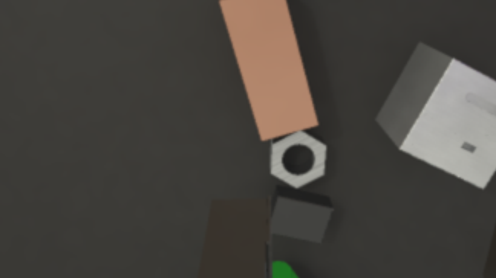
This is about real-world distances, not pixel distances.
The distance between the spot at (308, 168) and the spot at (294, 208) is 3.1 centimeters.
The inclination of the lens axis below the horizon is 72 deg.
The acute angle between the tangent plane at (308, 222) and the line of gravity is 90 deg.
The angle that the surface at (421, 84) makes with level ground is 90 deg.
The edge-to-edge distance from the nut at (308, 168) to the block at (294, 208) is 0.9 centimeters.
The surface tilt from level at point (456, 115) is 0 deg.
